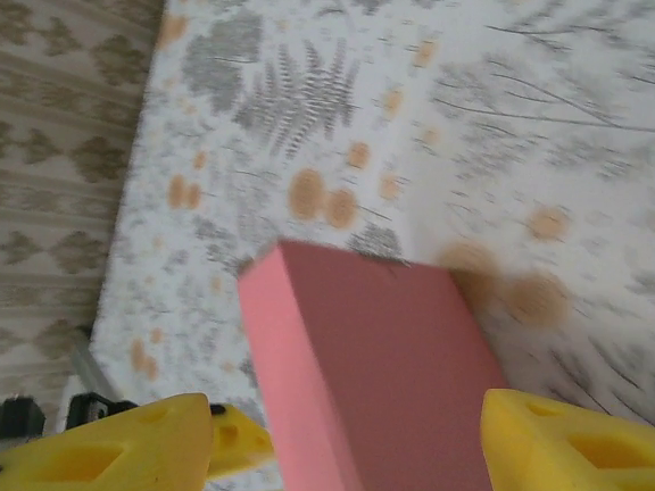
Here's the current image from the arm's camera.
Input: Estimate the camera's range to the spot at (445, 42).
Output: about 0.268 meters
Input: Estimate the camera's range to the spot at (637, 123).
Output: about 0.193 meters
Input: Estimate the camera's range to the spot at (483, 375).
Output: about 0.206 meters
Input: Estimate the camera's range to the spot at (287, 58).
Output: about 0.377 meters
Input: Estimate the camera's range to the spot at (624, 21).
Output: about 0.200 meters
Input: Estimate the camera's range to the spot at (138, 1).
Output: about 0.609 meters
